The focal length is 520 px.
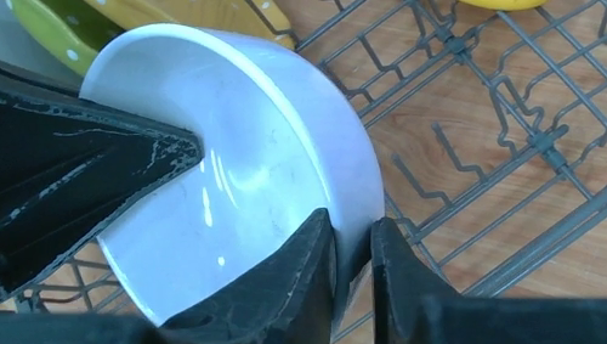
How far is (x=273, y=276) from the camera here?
97 mm

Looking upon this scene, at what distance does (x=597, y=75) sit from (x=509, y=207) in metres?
0.124

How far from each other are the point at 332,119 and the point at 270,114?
0.164ft

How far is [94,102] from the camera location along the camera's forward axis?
0.177 m

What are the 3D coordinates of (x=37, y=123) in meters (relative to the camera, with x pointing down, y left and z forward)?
(-0.014, 0.075, 0.158)

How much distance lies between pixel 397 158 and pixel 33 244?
11.32 inches

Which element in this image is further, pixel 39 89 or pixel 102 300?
pixel 102 300

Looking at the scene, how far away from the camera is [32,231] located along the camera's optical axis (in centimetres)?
17.0

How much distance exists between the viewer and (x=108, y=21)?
32.8 cm

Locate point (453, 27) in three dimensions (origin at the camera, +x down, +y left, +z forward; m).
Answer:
(-0.123, -0.128, 0.426)

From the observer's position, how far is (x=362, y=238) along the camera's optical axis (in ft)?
0.448

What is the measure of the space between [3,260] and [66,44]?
0.176 metres

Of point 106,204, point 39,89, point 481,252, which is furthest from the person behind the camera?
point 481,252

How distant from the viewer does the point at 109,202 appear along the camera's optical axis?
0.616 feet

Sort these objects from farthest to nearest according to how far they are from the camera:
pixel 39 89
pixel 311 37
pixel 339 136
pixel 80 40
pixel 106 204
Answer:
pixel 311 37 → pixel 80 40 → pixel 106 204 → pixel 39 89 → pixel 339 136

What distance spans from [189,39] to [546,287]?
310mm

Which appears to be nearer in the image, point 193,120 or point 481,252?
point 193,120

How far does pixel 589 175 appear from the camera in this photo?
35.7 cm

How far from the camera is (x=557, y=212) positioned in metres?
0.359

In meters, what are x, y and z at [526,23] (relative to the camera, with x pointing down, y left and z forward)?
(-0.121, -0.182, 0.402)

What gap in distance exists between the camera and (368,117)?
0.433 metres

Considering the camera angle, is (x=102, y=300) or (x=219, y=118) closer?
(x=219, y=118)

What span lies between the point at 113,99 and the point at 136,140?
0.015 meters
